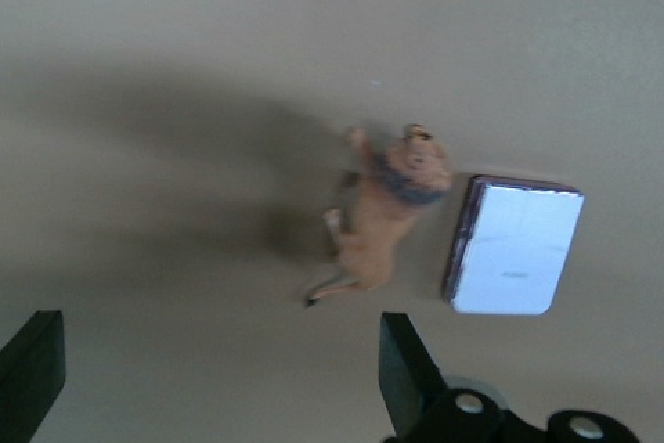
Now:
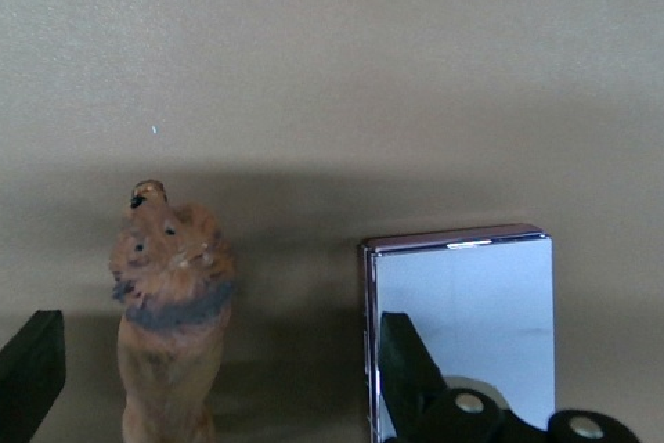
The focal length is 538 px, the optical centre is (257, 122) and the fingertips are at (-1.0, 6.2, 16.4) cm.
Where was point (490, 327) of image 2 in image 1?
[535, 240]
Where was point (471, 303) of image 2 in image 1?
[529, 225]
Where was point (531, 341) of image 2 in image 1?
[554, 253]
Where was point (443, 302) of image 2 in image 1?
[515, 221]
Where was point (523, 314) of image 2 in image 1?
[555, 236]
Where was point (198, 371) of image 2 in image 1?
[409, 231]
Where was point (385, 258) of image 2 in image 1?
[490, 189]
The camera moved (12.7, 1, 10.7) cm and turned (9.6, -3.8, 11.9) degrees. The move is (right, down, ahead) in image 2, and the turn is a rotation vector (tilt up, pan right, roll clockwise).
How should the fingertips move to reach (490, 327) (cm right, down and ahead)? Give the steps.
Match in image 1: (535, 240)
Lens distortion: small
Without the rotation = (535, 240) rotated by (-9.6, 3.8, -11.9) degrees = (626, 275)
Parallax in x = 626 - 490 = 136 px
Pixels from centre = 626 - 257 = 369 px
Depth = (focal length · move right - pixels from centre · move ahead) / parallax = (538 · 12.7 - 369 · 10.7) / 136 = (6832.6 - 3948.3) / 136 = 2884.3 / 136 = 21.2 cm
Right of the camera ≈ 9.3 cm
Down from the camera ≈ 8.2 cm
Offset = (right, down, depth) - fingertips = (9.3, 8.2, 21.2) - (-1.0, 6.2, 16.4) = (10.3, 2.0, 4.8) cm
Would closing now pinch that exact spot? no
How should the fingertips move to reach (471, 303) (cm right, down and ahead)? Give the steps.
Match in image 1: (529, 225)
Lens distortion: small
Without the rotation = (529, 225) rotated by (-9.6, 3.8, -11.9) degrees = (614, 260)
Parallax in x = 614 - 471 = 143 px
Pixels from centre = 614 - 257 = 357 px
Depth = (focal length · move right - pixels from centre · move ahead) / parallax = (538 · 12.7 - 357 · 10.7) / 143 = (6832.6 - 3819.9) / 143 = 3012.7 / 143 = 21.1 cm
Right of the camera = (x - centre x) · depth / focal length = (471 - 257) · 21.1 / 538 = 8.4 cm
Down from the camera = (y - centre y) · depth / focal length = (303 - 122) · 21.1 / 538 = 7.1 cm
Offset = (right, down, depth) - fingertips = (8.4, 7.1, 21.1) - (-1.0, 6.2, 16.4) = (9.4, 0.9, 4.7) cm
Would closing now pinch that exact spot? no
